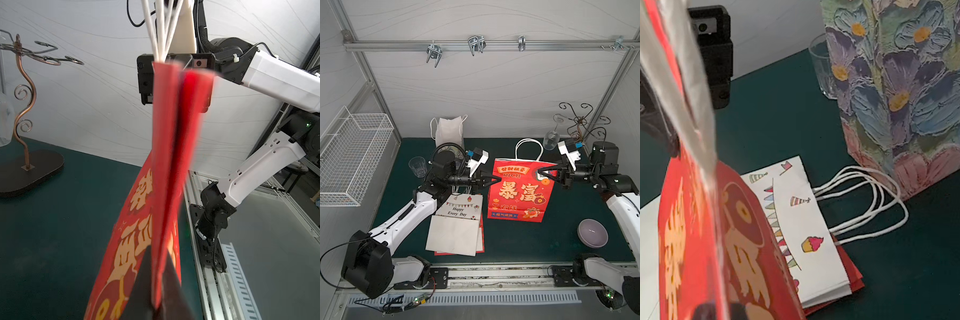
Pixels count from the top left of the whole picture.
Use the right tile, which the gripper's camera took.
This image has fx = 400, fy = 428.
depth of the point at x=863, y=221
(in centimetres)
Looks like 56.6 centimetres.
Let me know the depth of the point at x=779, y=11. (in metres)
The point at x=779, y=11 sits about 0.837 metres away.
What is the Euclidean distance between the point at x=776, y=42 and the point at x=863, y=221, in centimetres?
Around 45.6 centimetres, point to point.
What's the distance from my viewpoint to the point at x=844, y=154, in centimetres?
65.4 centimetres from the camera.
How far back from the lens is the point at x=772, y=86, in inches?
The camera is 32.2 inches from the point at x=772, y=86.
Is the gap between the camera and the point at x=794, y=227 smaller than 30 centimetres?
No.
